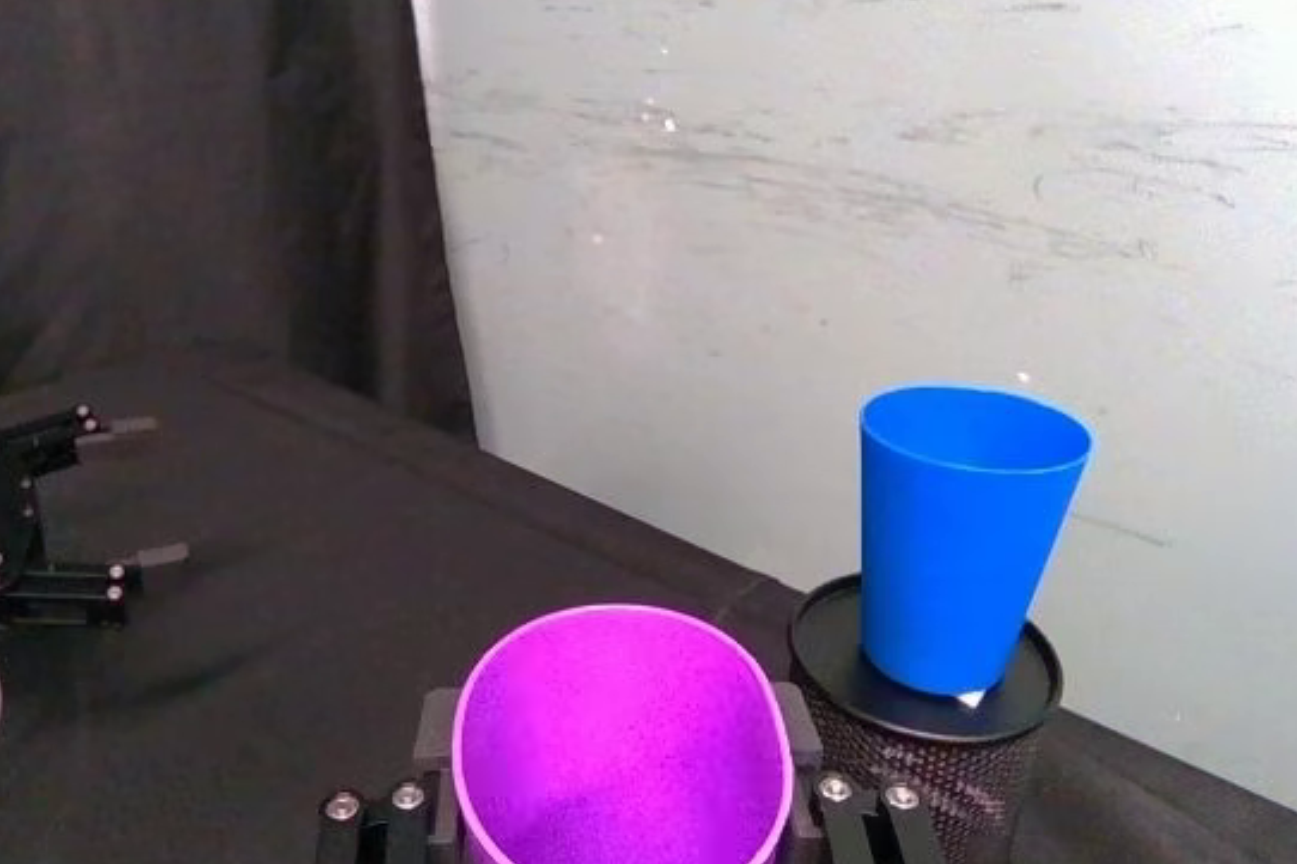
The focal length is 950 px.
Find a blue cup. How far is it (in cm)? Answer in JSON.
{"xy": [967, 472], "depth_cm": 24.8}
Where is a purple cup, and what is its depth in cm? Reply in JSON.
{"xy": [632, 702], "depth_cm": 16.9}
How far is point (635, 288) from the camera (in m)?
0.887
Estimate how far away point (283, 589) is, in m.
0.510
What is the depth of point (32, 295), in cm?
76.9
